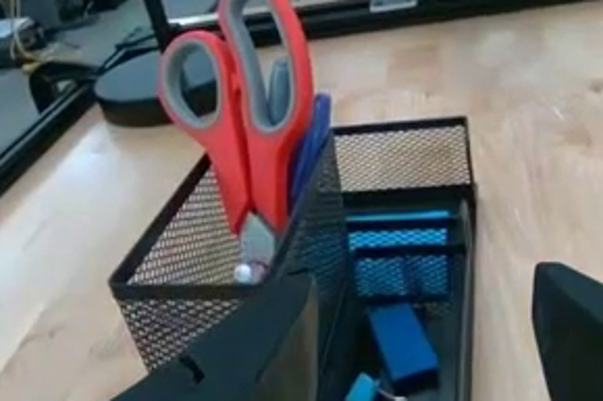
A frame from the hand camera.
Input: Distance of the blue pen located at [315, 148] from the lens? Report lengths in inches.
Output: That's 11.0 inches.
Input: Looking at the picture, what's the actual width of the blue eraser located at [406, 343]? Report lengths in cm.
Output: Looks like 2.2 centimetres.
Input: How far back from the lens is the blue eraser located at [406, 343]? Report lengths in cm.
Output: I'd estimate 30.4 centimetres.
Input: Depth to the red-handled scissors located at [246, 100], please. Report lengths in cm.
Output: Its depth is about 27.4 centimetres.
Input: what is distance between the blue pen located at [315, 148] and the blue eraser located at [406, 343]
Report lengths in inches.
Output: Somewhere around 3.9 inches.
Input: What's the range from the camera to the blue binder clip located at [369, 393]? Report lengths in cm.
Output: Somewhere near 28.3 centimetres.
